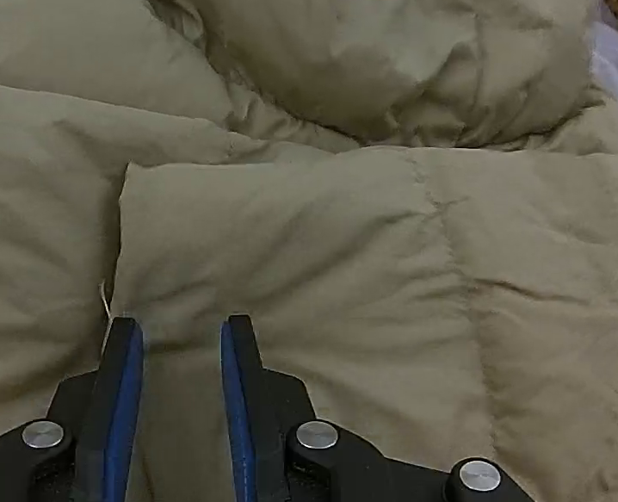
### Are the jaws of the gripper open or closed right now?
They are open.

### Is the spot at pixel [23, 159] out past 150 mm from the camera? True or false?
False.

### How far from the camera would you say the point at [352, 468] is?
Somewhere near 76 mm.

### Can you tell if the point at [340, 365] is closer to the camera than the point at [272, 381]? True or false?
False.

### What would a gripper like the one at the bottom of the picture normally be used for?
It is used for grasping and holding objects.

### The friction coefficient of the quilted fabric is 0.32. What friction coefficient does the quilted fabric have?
0.32

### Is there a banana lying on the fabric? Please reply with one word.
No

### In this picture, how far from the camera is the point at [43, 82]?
I'd estimate 131 mm.

